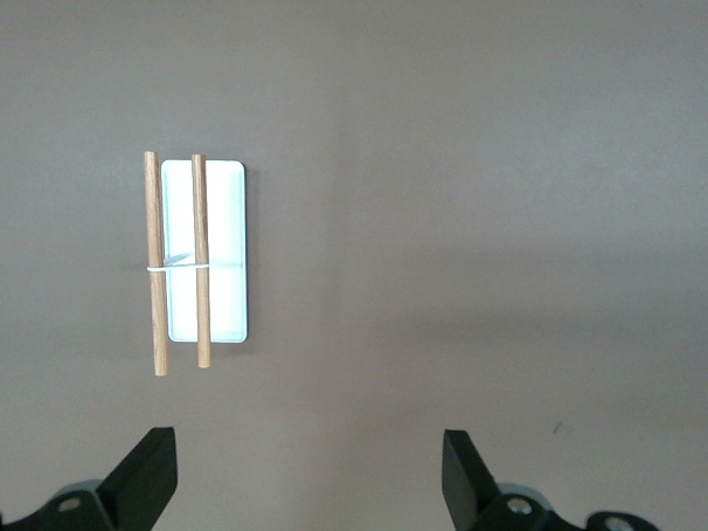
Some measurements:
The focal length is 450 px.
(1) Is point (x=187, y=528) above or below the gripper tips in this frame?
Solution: below
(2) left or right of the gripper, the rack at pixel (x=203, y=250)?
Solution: left
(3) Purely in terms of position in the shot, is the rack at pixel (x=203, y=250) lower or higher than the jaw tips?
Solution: higher
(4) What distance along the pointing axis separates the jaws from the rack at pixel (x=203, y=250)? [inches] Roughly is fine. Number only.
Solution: 14
